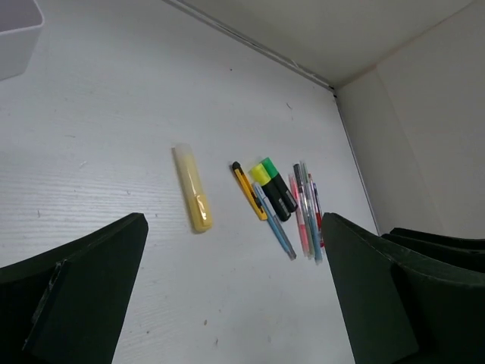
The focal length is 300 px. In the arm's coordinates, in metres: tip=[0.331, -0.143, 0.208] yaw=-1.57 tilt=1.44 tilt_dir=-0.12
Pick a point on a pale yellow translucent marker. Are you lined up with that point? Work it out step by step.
Pale yellow translucent marker: pixel (201, 216)
Going straight down, the gripper lands at: (97, 280)
Offset right in the picture ~ 0.101 m
Offset up in the picture ~ 0.089 m
Picture right, in the arm's axes = (cos(yaw), sin(yaw)) = (cos(-1.57), sin(-1.57)) = (0.001, -1.000)
Picture up, in the arm's axes = (-sin(yaw), cos(yaw)) = (1.000, 0.001)
Move = offset right * picture right + offset up * picture up = 0.101 * (0.001, -1.000) + 0.089 * (1.000, 0.001) = (0.089, -0.101) m
Target = tip + move = (0.331, -0.143) + (0.089, -0.101) = (0.420, -0.244) m
Length of the move = sqrt(0.089**2 + (-0.101)**2) = 0.135 m
Lined up (within 0.02 m)? 0.135 >= 0.02, so no
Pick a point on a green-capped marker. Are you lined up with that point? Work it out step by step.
Green-capped marker: pixel (286, 197)
Going straight down, the gripper lands at: (97, 280)
Offset right in the picture ~ 0.273 m
Offset up in the picture ~ 0.173 m
Picture right, in the arm's axes = (cos(yaw), sin(yaw)) = (cos(-1.57), sin(-1.57)) = (0.001, -1.000)
Picture up, in the arm's axes = (-sin(yaw), cos(yaw)) = (1.000, 0.001)
Move = offset right * picture right + offset up * picture up = 0.273 * (0.001, -1.000) + 0.173 * (1.000, 0.001) = (0.173, -0.273) m
Target = tip + move = (0.331, -0.143) + (0.173, -0.273) = (0.504, -0.416) m
Length of the move = sqrt(0.173**2 + (-0.273)**2) = 0.323 m
Lined up (within 0.02 m)? 0.323 >= 0.02, so no
